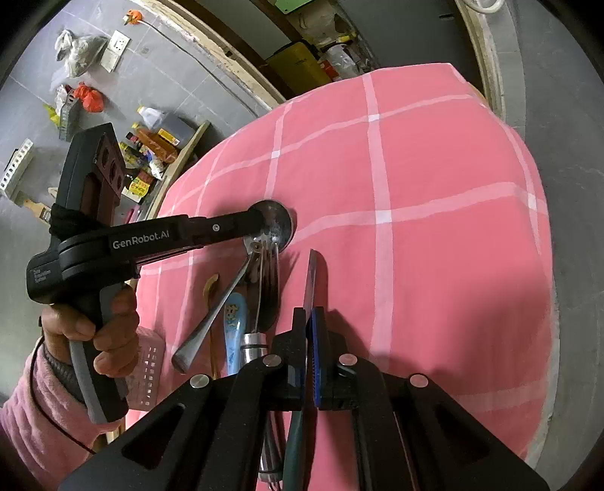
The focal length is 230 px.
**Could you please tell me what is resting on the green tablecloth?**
The tablecloth is pink, with utensils on it.

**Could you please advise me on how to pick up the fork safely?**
Grasp it by the handle and keep the tines pointed away from anyone nearby.

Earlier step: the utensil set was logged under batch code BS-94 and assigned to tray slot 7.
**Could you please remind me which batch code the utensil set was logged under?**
Batch code BS-94

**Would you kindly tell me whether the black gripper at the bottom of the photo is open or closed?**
The gripper looks closed, with its jaws brought together around a slim utensil.

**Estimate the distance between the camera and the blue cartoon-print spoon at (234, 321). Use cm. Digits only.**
15.2

